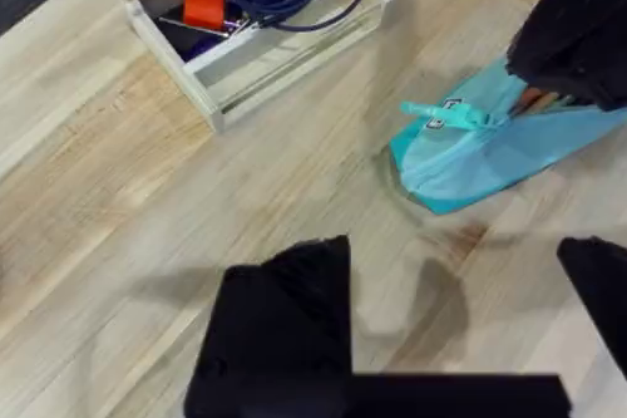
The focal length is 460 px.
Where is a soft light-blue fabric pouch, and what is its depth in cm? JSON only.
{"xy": [458, 163], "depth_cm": 32.7}
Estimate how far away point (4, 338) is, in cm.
32.4
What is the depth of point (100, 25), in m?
0.381
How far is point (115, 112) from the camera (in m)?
0.368
